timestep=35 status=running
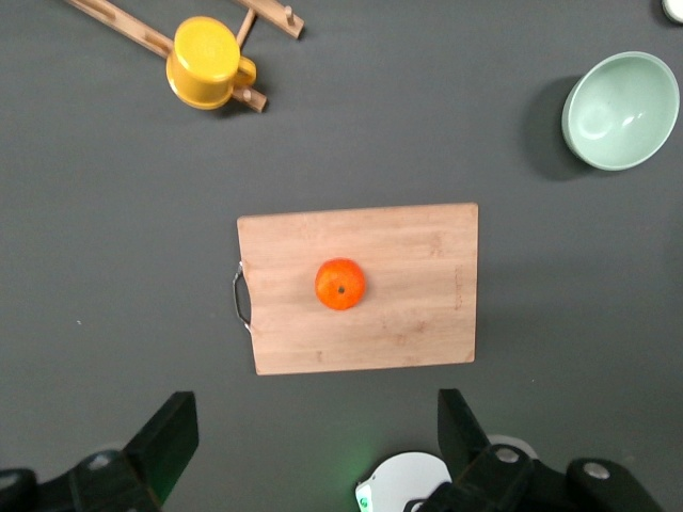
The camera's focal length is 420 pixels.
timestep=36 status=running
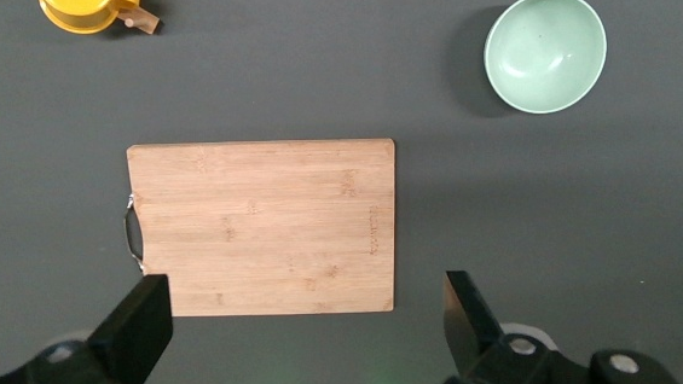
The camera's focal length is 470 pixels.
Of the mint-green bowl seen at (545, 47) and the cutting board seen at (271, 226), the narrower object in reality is the mint-green bowl.
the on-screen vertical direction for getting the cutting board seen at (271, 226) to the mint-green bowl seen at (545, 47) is up
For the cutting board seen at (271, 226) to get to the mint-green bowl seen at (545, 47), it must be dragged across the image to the right.
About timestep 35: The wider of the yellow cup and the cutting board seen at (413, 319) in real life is the cutting board.
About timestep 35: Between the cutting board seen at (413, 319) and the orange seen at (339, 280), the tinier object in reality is the orange.
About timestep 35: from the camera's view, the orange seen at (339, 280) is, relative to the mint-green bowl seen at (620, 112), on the left.
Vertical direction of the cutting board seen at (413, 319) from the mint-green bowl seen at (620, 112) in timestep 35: down
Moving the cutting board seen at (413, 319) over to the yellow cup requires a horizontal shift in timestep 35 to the left.
